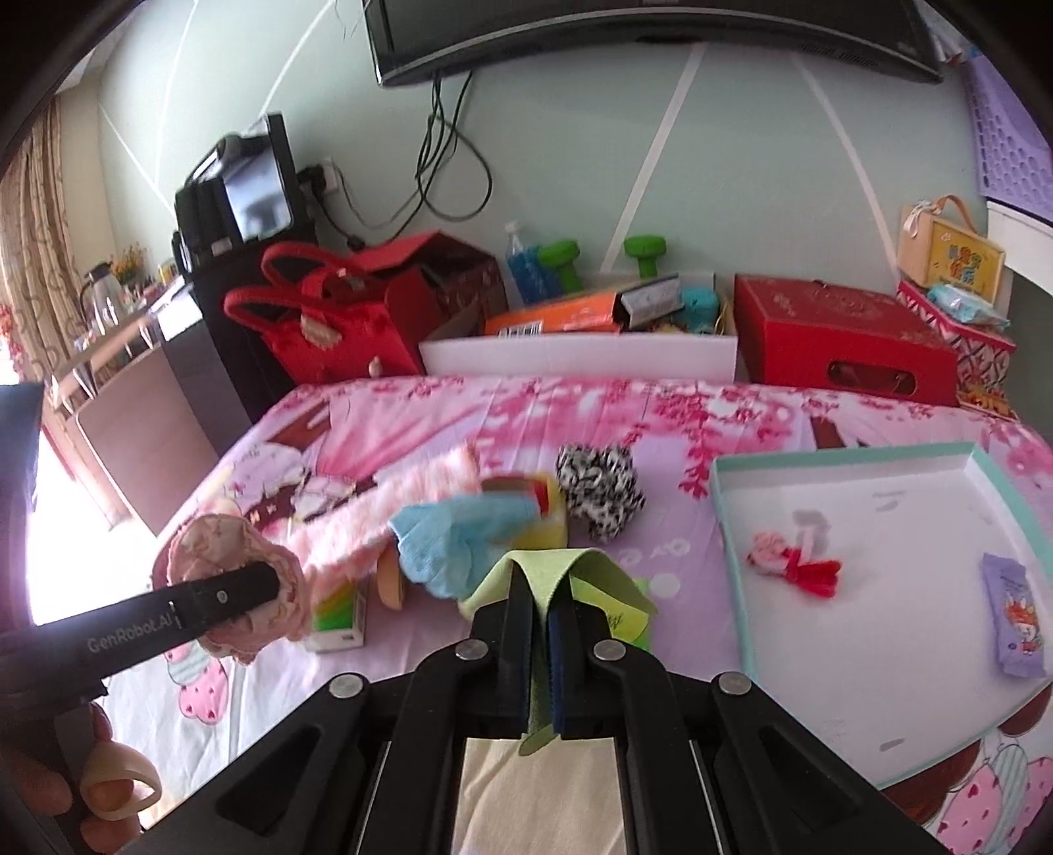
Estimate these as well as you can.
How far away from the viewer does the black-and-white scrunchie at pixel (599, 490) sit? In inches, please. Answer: Somewhere near 9.8in.
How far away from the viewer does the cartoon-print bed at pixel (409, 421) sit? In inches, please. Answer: Somewhere near 16.9in.
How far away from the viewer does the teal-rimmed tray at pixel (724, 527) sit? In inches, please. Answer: Somewhere near 8.7in.
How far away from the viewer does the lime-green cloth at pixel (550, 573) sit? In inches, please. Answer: Somewhere near 4.1in.
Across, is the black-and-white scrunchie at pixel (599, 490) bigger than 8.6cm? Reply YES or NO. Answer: NO
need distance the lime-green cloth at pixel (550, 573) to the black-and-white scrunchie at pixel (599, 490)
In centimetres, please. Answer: ~15.0cm
